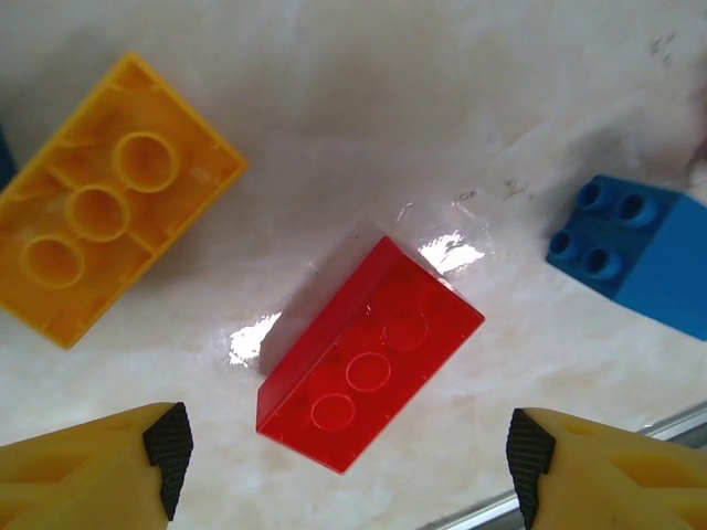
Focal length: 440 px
Operator: How far should the jaws open to grab the red lego at (391, 326), in centimeters? No need to be exact.
Robot: 4
Operator: wondering how long the red lego at (391, 326) is
(Unit: centimeters) No need to be exact.
Robot: 6
